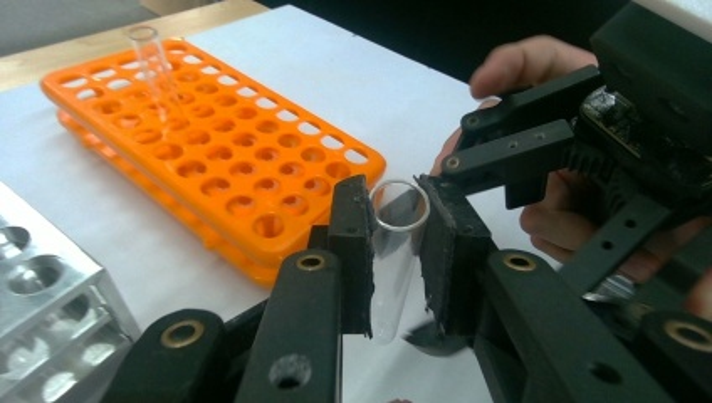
1. Find the distance between point (x=118, y=229) and the camera. (Unit: cm) A rough figure will do.
25cm
2. Depth estimate for point (x=447, y=333), please. (Unit: cm) A rough figure will do.
9cm
3. I need to know if point (x=286, y=47) is closer than 20cm to the camera. (yes/no)
no
4. Has point (x=415, y=69) got more than 70cm of space between it and the camera? (yes/no)
no
5. Does the camera see point (x=143, y=56) at a greater distance than point (x=544, y=157)? (yes/no)
yes
6. How far is point (x=346, y=230) from where the picture was taken in cm? A rough figure will do.
8cm
